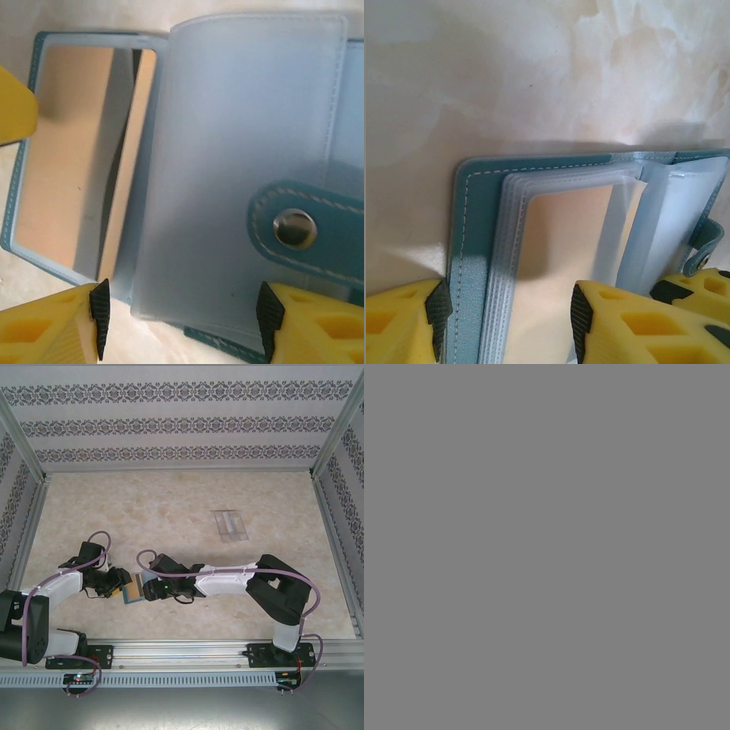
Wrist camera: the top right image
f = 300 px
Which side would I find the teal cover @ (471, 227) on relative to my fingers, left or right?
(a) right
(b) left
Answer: (b)
